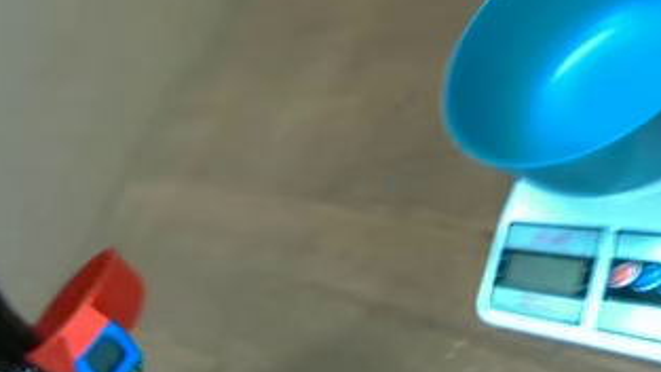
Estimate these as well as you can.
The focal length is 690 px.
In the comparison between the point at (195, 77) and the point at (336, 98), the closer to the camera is the point at (336, 98).
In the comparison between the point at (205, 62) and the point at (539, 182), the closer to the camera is the point at (539, 182).
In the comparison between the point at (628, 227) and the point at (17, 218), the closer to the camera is the point at (628, 227).
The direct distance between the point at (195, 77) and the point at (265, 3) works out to 154 mm.
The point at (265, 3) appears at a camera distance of 1021 mm.
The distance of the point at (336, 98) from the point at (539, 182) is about 391 mm.
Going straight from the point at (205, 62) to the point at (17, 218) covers 341 mm.
